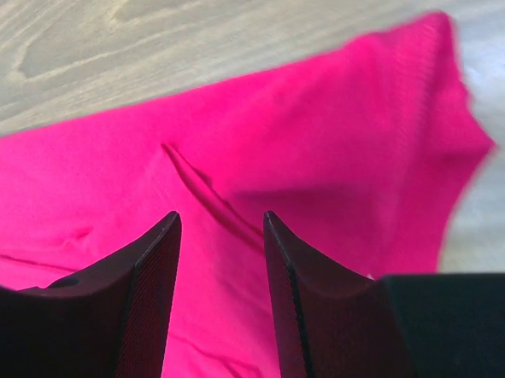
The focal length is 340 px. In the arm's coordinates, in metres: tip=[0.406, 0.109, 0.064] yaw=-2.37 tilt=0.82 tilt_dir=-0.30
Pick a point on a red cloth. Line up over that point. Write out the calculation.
Red cloth: pixel (355, 141)
Spot straight below the gripper: (254, 200)
Error right in the image ≈ 0.051 m
Error up in the image ≈ 0.033 m
Image right, in the arm's axes = (cos(yaw), sin(yaw)) = (cos(-2.37), sin(-2.37)) = (-0.717, -0.697)
Image up, in the arm's axes = (-sin(yaw), cos(yaw)) = (0.697, -0.717)
Move = error right × image right + error up × image up = 0.051 × (-0.717, -0.697) + 0.033 × (0.697, -0.717) = (-0.014, -0.059) m
New position = tip + move = (0.406, 0.109) + (-0.014, -0.059) = (0.392, 0.050) m
Length of the move = √((-0.014)² + (-0.059)²) = 0.061 m
Lined up before moving (within 0.02 m)? 0.061 ≥ 0.02, so no
